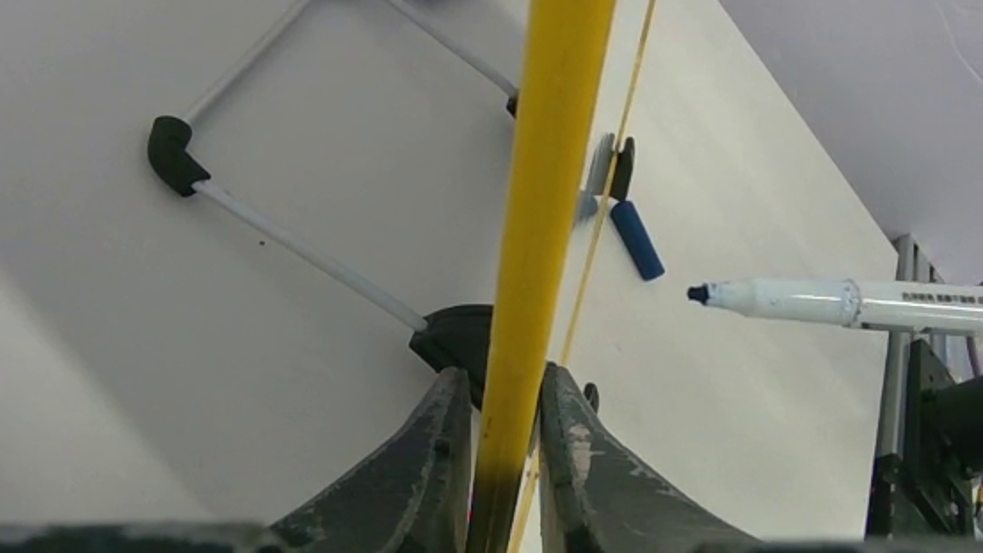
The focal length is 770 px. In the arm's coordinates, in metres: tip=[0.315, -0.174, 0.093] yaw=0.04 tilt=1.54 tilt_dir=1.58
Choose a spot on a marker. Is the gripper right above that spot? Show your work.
Marker: pixel (896, 306)
Where the gripper would land: (292, 516)
Gap right in the picture ~ 0.053 m
Gap up in the picture ~ 0.010 m
Picture right, in the arm's axes = (cos(yaw), sin(yaw)) = (cos(0.04), sin(0.04)) = (0.999, 0.040)
Picture up, in the arm's axes = (-sin(yaw), cos(yaw)) = (-0.040, 0.999)
Move = gap right * picture right + gap up * picture up = 0.053 * (0.999, 0.040) + 0.010 * (-0.040, 0.999) = (0.053, 0.012) m
New position = tip + move = (0.315, -0.174) + (0.053, 0.012) = (0.368, -0.162) m
Distance to move = sqrt(0.053**2 + 0.012**2) = 0.054 m
Lined up (within 0.02 m)? 0.054 >= 0.02, so no
